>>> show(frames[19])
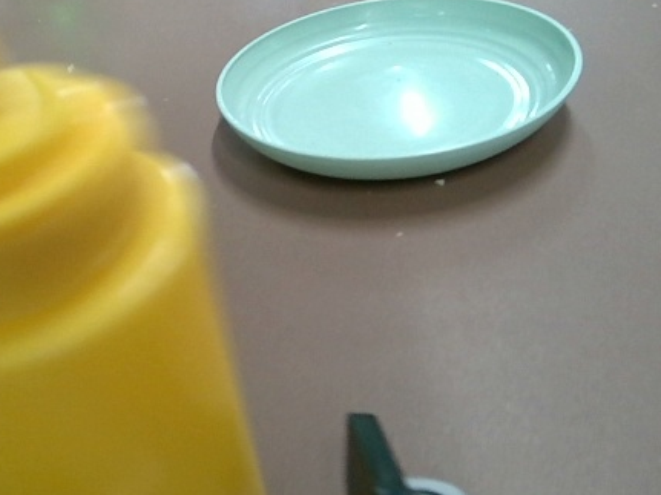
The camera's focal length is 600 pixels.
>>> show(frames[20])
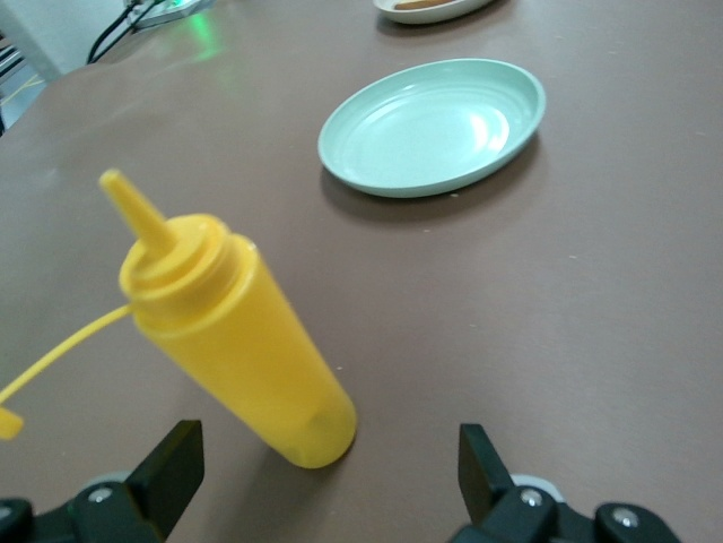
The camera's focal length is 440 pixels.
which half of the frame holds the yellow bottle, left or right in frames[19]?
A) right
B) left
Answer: B) left
